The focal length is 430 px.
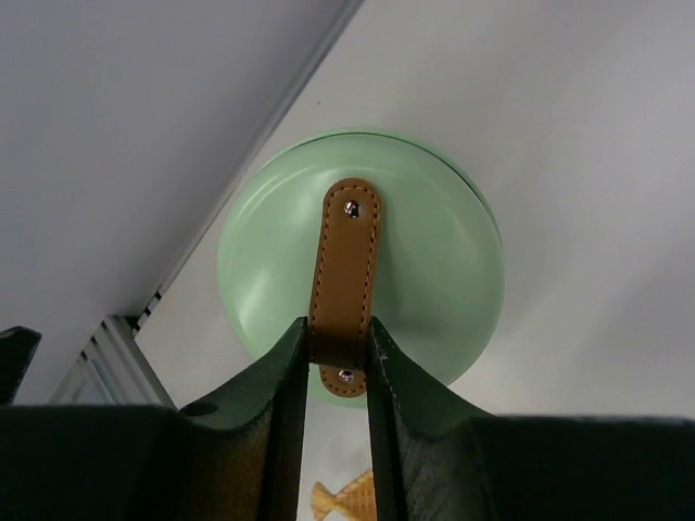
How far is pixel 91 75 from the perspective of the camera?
420mm

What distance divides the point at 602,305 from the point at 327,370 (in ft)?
0.92

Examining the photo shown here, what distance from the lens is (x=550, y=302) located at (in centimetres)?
35.3

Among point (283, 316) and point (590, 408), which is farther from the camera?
point (590, 408)

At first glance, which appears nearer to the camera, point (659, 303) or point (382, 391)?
point (382, 391)

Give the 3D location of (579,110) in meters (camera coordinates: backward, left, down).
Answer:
(-0.366, -0.201, -0.134)

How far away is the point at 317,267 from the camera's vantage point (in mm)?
144

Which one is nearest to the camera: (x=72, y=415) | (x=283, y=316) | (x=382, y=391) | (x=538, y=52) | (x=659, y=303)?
(x=72, y=415)

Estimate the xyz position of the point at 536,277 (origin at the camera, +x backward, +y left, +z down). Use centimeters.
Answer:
(-36.1, -16.1, 1.1)

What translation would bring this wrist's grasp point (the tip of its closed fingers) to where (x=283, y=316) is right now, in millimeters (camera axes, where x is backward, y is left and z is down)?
(-16, 21, 0)

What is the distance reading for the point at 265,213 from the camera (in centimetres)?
15.8

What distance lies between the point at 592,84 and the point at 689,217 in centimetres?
13.7

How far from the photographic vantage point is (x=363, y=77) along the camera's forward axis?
476mm

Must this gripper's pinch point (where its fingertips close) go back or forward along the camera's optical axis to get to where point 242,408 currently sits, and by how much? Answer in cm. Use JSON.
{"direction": "back", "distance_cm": 7.5}

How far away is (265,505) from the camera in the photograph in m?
0.06

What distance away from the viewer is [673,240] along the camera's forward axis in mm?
320

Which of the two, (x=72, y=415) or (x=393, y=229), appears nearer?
(x=72, y=415)

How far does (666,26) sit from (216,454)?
18.12 inches

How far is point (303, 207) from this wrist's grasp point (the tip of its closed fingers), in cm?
4.2

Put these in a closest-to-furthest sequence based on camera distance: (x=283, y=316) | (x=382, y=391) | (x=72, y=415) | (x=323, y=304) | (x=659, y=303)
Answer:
(x=72, y=415)
(x=382, y=391)
(x=323, y=304)
(x=283, y=316)
(x=659, y=303)

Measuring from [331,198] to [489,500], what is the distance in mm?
121

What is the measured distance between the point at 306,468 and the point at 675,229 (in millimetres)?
392

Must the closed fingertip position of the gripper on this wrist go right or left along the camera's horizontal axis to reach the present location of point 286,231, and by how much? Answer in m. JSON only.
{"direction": "left", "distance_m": 0.019}

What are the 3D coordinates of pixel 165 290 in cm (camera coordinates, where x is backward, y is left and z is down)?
(-60.0, 25.7, 3.7)

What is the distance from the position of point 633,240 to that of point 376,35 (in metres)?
0.34

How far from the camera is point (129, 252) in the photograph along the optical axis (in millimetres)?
583

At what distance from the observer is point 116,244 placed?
1.843 feet
